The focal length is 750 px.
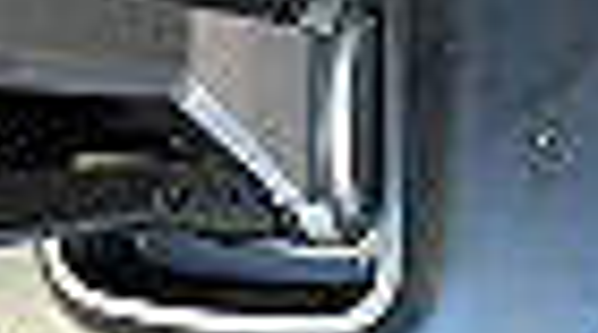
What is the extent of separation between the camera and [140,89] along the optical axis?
0.800ft

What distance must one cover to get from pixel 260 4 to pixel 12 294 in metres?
0.247

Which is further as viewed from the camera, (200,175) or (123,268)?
(123,268)

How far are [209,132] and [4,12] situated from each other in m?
0.109

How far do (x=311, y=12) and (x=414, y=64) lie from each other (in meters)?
0.080

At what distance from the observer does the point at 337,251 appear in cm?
41.6

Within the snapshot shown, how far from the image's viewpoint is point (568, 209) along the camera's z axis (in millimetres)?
378

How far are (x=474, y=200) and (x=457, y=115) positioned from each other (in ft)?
0.154

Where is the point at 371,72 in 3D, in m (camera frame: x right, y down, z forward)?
(0.037, -0.047, 0.377)

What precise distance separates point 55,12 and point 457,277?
0.863 ft

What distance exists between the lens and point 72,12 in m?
0.208

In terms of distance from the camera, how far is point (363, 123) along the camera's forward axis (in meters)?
0.363

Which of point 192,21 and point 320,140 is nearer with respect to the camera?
point 192,21

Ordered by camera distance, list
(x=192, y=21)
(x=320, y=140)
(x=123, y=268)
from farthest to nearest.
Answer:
(x=123, y=268), (x=320, y=140), (x=192, y=21)

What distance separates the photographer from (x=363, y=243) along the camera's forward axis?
15.90 inches

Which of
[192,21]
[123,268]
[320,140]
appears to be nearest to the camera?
[192,21]

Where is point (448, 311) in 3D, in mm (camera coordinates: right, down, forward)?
(80, 77, 394)

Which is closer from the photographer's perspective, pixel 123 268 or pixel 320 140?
pixel 320 140

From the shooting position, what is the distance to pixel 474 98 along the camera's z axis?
0.398 meters

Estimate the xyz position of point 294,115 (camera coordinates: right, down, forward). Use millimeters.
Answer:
(-2, -22, 324)

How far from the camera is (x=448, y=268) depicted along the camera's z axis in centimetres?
39.6

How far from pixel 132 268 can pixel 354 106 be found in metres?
0.193

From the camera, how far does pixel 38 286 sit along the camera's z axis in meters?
0.481
